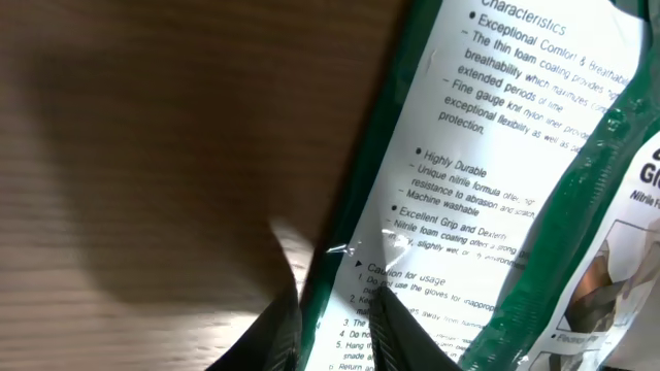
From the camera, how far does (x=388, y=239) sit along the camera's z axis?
0.091m

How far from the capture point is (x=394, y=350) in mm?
65

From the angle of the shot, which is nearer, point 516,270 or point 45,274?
point 45,274

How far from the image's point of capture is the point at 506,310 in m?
0.108

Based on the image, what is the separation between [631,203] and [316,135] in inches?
4.09

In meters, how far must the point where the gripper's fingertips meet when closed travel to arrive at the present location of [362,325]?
0.012

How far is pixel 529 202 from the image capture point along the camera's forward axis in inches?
3.81

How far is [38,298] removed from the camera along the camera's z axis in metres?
0.077

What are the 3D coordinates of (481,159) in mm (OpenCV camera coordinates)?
(40, -7, 90)

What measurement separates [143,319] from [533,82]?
11.7cm

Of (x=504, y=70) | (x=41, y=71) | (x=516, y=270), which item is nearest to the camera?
(x=41, y=71)

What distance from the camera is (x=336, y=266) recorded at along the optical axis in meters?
0.091

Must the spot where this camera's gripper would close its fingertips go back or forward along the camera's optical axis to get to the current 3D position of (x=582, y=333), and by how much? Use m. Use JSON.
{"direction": "forward", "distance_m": 0.020}

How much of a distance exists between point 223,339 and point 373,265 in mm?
47

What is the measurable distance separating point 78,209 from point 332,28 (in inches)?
2.64

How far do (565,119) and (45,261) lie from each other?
13.3cm

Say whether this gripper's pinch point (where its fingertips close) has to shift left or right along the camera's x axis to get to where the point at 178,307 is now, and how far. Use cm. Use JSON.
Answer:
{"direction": "left", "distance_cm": 3.9}

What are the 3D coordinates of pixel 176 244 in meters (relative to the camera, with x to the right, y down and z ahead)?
(-0.038, 0.014, 0.081)

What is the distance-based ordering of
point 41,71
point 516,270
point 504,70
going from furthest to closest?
1. point 516,270
2. point 504,70
3. point 41,71

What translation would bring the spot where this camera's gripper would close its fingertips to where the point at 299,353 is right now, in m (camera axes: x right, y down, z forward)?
(-0.008, 0.014, 0.000)

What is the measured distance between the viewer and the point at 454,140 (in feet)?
0.285

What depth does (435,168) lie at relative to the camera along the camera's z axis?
0.088 metres

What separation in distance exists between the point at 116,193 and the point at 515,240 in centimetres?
10.7

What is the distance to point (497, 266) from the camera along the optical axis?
0.102 m

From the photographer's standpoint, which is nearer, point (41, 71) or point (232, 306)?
point (41, 71)

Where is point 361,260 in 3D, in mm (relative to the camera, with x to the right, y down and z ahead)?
(8, 20, 91)
